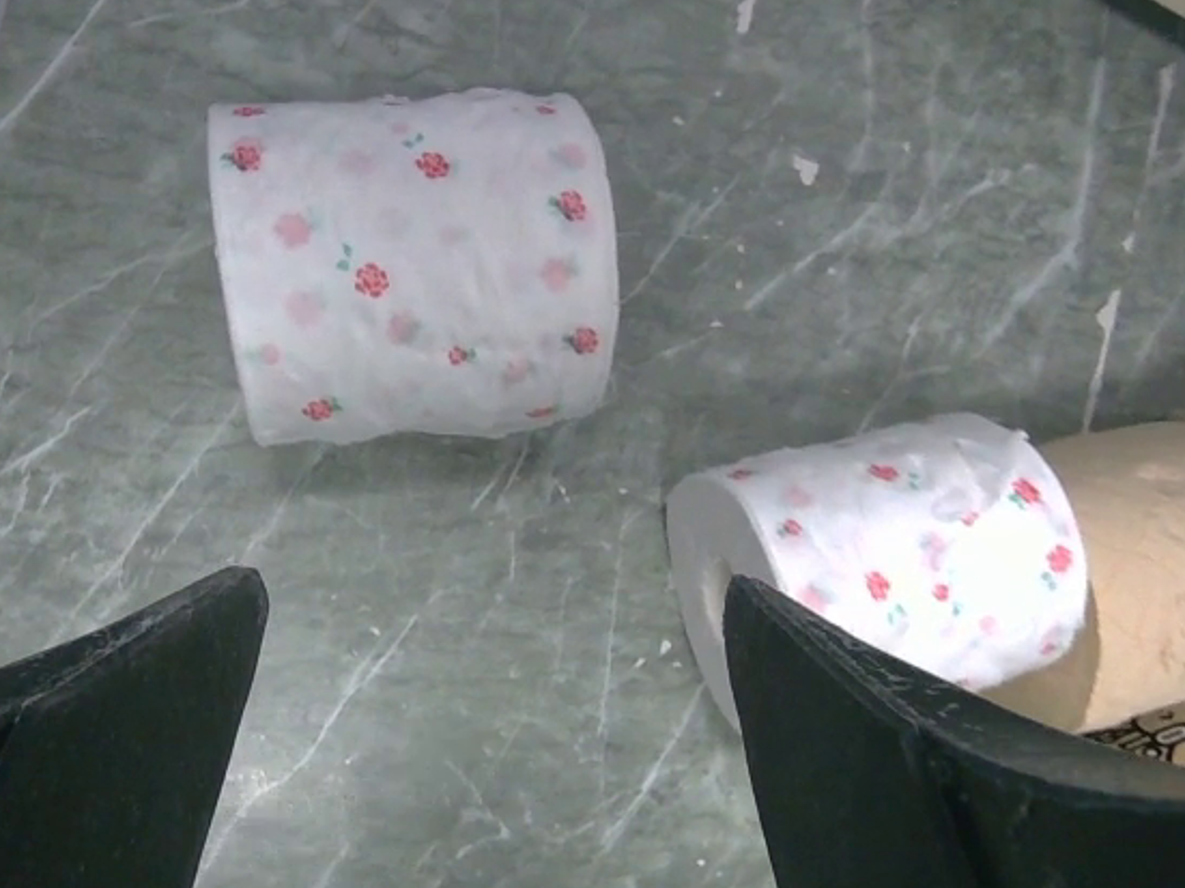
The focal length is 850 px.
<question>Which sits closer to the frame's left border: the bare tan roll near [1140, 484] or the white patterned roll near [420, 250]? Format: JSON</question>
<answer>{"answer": "the white patterned roll"}</answer>
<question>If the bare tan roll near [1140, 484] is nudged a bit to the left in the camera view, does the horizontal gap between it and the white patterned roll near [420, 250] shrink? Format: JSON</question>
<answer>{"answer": "yes"}</answer>
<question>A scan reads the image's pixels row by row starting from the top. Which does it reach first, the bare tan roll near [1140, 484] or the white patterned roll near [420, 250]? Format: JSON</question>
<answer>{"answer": "the white patterned roll"}</answer>
